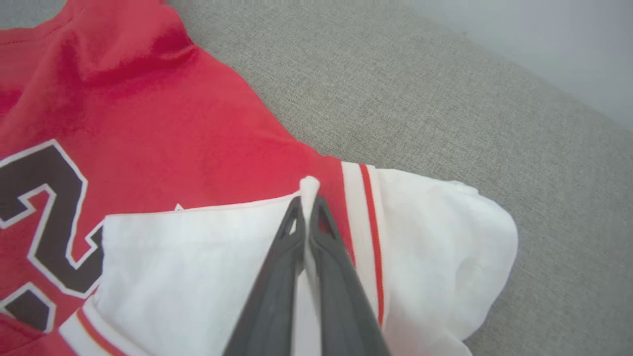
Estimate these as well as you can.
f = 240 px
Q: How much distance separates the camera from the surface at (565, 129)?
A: Approx. 154 millimetres
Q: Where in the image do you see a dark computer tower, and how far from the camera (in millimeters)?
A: Dark computer tower not visible
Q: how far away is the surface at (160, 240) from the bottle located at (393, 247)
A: No bottle visible
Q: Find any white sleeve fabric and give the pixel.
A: (198, 276)
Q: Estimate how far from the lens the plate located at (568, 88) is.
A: No plate in this image
